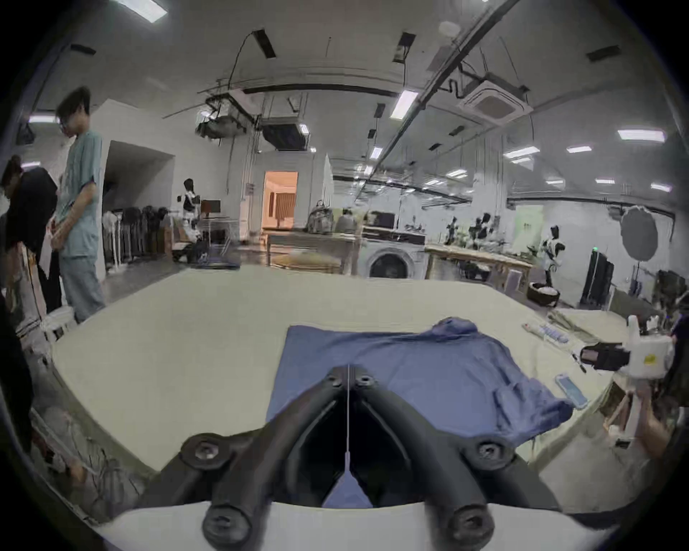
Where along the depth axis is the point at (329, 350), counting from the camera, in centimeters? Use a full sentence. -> Measured from the camera, the point at (329, 350) is 50.0 centimeters away.
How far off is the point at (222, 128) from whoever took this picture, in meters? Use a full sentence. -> The point at (222, 128) is at a depth of 3.988 meters.
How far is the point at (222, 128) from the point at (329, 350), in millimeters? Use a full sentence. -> The Euclidean distance from the point at (222, 128) to the point at (329, 350) measures 6425 millimeters.
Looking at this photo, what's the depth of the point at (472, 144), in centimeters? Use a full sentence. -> In camera coordinates, the point at (472, 144) has a depth of 559.8 centimeters.
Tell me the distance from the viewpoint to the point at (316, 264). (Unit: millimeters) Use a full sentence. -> The point at (316, 264) sits 2008 millimeters from the camera.
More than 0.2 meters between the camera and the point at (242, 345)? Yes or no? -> yes
